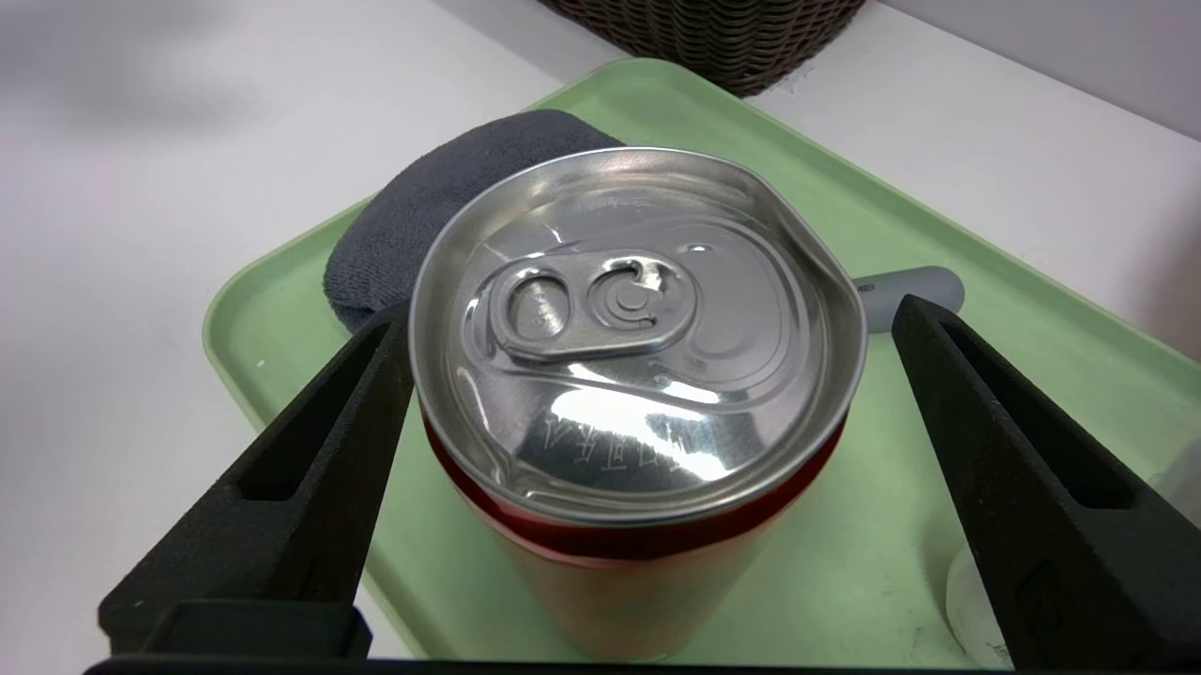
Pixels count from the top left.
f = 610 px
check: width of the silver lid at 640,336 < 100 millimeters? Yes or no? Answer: Yes
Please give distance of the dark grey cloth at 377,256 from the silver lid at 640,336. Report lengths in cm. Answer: I'd say 16.0 centimeters.
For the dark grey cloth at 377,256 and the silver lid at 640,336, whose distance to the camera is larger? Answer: My answer is the dark grey cloth.
